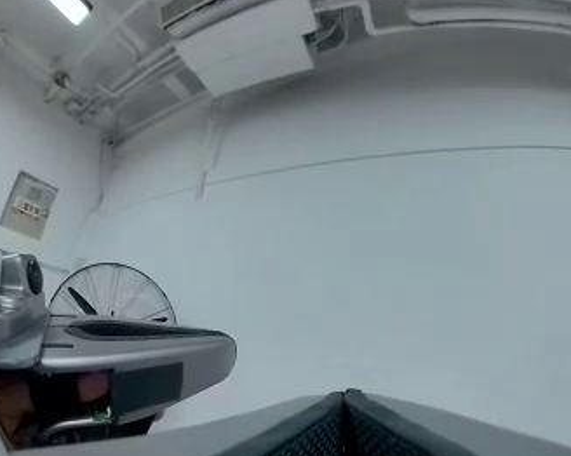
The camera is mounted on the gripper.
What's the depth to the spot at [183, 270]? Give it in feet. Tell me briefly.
5.5ft from the camera.
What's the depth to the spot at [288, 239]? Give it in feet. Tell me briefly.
4.5ft from the camera.
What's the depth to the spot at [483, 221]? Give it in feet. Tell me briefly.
3.1ft from the camera.
